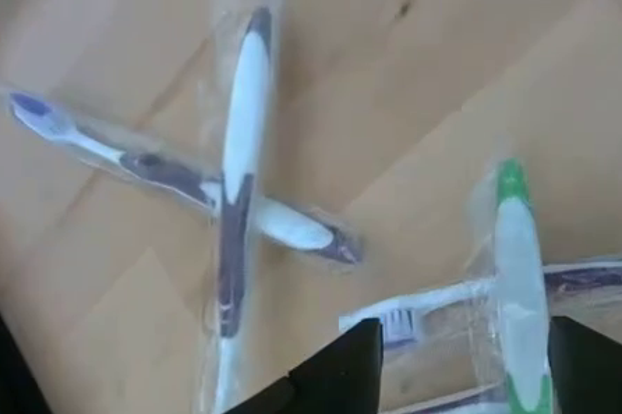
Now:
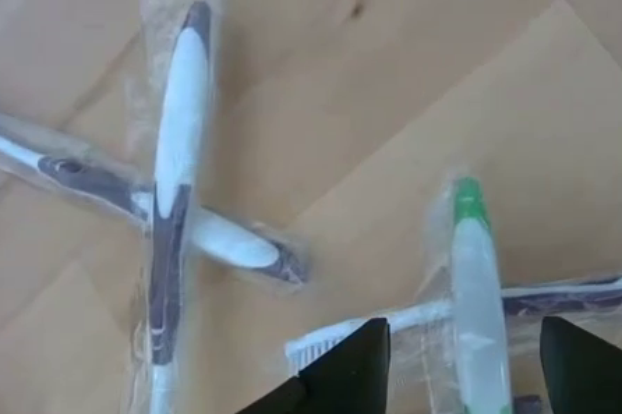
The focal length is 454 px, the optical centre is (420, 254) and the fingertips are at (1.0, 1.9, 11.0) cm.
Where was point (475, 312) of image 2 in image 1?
[517, 288]
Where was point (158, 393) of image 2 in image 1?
[225, 363]
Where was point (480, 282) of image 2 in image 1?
[522, 259]
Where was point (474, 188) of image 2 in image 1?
[518, 169]
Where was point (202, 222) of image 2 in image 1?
[264, 208]
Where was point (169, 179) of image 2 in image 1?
[235, 169]
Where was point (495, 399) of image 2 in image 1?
[537, 367]
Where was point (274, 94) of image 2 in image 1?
[327, 91]
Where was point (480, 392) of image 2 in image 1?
[522, 362]
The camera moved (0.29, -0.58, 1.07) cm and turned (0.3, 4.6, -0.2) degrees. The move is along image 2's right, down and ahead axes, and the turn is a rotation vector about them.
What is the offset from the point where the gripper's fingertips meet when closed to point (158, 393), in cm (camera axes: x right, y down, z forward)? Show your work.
Same point in image 1: (225, 363)
Lens distortion: small
With the camera's turn undone = (225, 363) rotated by (-0.3, -4.6, 0.2) degrees = (179, 369)
Disparity in y = 369 - 393 = -24 px
Pixels from centre = 369 - 254 = 115 px
Depth = (focal length · move down - pixels from centre · move ahead) / disparity = (454 · (-0.58) - 115 · 1.07) / (-24) = (-263.32 - 123.05) / (-24) = -386.37 / (-24) = 16.1 cm
Right of the camera = (x - centre x) · depth / focal length = (158 - 420) · 16.1 / 454 = -9.3 cm
Down from the camera = (y - centre y) · depth / focal length = (393 - 254) · 16.1 / 454 = 4.9 cm
From the fingertips = (right, down, depth) - fingertips = (-9.3, 4.9, 16.1) - (1.0, 1.9, 11.0) = (-10.3, 3.0, 5.1) cm
Is that point where the fingertips would close? no
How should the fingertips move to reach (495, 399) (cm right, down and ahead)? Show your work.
Same point in image 1: (537, 367)
Lens distortion: small
With the camera's turn undone = (537, 367) rotated by (-0.3, -4.6, 0.2) degrees = (499, 368)
Disparity in y = 368 - 399 = -31 px
Pixels from centre = 368 - 254 = 114 px
Depth = (focal length · move down - pixels from centre · move ahead) / disparity = (454 · (-0.58) - 114 · 1.07) / (-31) = (-263.32 - 121.98) / (-31) = -385.3 / (-31) = 12.4 cm
Right of the camera = (x - centre x) · depth / focal length = (495 - 420) · 12.4 / 454 = 2.0 cm
Down from the camera = (y - centre y) · depth / focal length = (399 - 254) · 12.4 / 454 = 4.0 cm
From the fingertips = (right, down, depth) - fingertips = (2.0, 4.0, 12.4) - (1.0, 1.9, 11.0) = (1.0, 2.1, 1.4) cm
Is that point where the fingertips would close? no
